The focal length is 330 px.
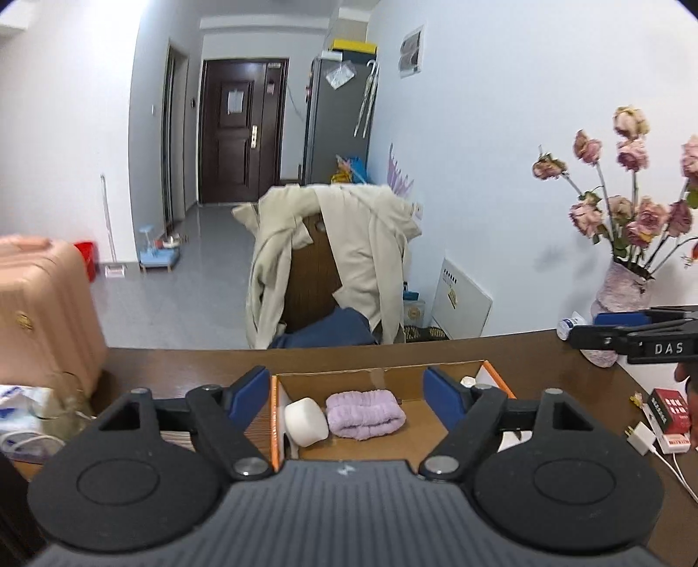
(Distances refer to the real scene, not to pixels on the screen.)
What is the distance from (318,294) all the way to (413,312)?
0.769 m

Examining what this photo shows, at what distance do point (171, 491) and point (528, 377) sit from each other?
0.650 m

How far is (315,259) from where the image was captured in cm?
104.0

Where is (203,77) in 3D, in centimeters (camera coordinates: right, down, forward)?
(-191.9, -285.5, 334.6)

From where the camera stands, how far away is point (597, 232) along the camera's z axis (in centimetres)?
50.7

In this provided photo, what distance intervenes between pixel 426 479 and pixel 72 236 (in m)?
3.103

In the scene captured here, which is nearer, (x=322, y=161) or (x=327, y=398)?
(x=327, y=398)

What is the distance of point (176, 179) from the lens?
3.287 metres

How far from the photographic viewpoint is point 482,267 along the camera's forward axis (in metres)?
1.241

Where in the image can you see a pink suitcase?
(39, 314)

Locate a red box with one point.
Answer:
[670, 410]

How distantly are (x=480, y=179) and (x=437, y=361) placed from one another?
946mm

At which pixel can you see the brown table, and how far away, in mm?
[175, 362], 500 mm

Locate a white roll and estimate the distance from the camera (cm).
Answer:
(306, 421), 37.6 cm

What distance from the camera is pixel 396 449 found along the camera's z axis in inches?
15.81

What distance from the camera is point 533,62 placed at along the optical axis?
77.1 cm

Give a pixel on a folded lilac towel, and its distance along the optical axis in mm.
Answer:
(364, 415), 410 mm

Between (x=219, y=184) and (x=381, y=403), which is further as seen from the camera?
(x=219, y=184)

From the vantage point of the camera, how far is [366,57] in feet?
7.610

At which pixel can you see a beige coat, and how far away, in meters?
(345, 257), 1.038 meters

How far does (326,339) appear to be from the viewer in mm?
932

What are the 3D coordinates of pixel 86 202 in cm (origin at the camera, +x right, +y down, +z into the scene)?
(-211.1, -72.2, 193.1)

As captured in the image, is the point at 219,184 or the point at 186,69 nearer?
the point at 186,69
